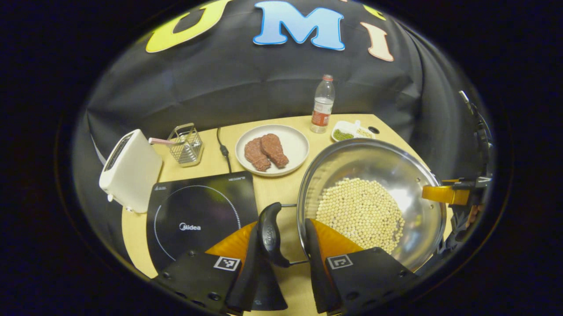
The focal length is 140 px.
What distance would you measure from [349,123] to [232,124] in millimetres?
460

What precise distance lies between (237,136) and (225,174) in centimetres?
21.8

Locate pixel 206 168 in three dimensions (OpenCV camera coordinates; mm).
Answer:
(-208, 28, 355)

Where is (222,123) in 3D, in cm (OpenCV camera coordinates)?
(-22.6, -16.2, 49.2)

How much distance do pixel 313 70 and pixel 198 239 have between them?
62.7cm

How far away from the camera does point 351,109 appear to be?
1.866 feet

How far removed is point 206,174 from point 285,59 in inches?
18.75

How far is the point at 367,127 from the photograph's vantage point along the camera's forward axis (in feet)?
1.657

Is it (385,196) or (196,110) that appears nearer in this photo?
(385,196)

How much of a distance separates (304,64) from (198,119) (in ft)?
1.455

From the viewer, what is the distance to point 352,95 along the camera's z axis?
1.657ft

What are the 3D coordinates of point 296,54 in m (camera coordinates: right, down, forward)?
(0.050, -0.400, 0.339)

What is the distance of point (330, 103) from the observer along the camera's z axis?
0.377 metres

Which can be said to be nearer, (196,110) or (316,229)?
(316,229)

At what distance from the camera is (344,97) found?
0.510 meters

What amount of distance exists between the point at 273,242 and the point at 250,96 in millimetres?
485

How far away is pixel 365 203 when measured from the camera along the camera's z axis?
199mm

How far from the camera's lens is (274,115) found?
1.742 ft

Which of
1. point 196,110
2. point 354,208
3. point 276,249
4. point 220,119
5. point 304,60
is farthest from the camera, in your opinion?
point 220,119

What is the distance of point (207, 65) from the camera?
0.295 meters

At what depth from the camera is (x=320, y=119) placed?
420mm

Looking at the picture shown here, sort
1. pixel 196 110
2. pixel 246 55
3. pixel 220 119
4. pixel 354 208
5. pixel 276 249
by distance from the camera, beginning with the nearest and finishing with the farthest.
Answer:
pixel 276 249 → pixel 354 208 → pixel 246 55 → pixel 196 110 → pixel 220 119

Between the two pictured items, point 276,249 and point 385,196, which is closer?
point 276,249
